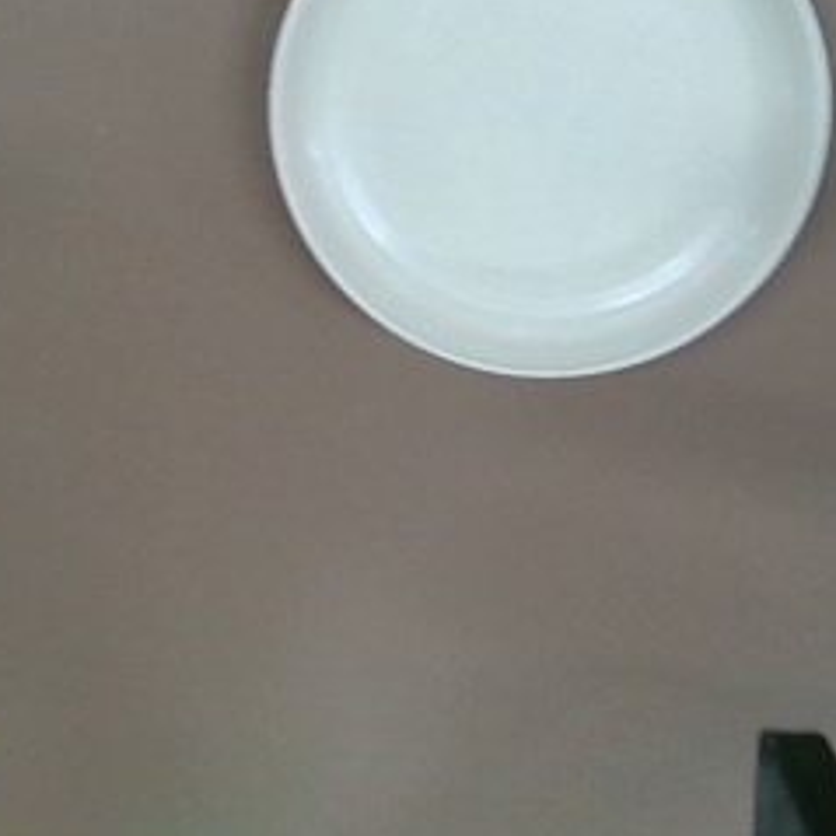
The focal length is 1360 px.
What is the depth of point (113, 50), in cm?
50.9
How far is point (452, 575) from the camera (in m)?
0.578
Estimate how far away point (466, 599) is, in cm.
58.2
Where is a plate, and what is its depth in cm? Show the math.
Location: (550, 71)
Opposite edges: (271, 106), (830, 106)
Size in pixels = 830 - 271 = 559 px
True size ≈ 19.9 cm
Depth = focal length * true size / size in pixels = 1360 * 19.9 / 559 = 48.4 cm
